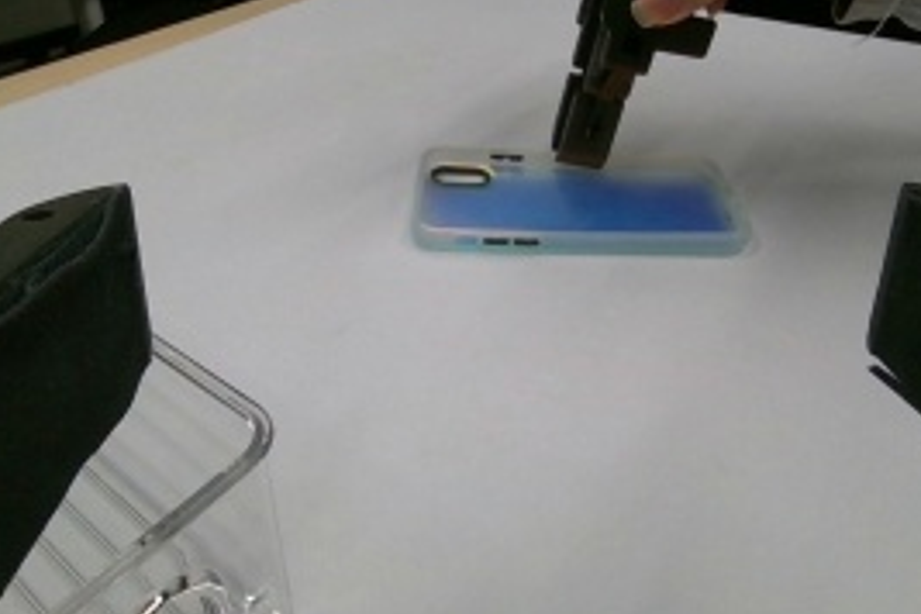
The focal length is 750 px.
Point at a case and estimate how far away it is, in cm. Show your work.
Location: (577, 208)
Edge pixels: (420, 198), (737, 213)
Apparent span = √((737 − 420)² + (213 − 198)²) = 317 px
Actual span ≈ 14.8 cm
Distance = focal length × actual span ÷ apparent span = 750 × 14.8 ÷ 317 = 35.0 cm
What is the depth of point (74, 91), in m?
0.46
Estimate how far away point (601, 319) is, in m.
0.29
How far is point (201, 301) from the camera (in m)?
0.29
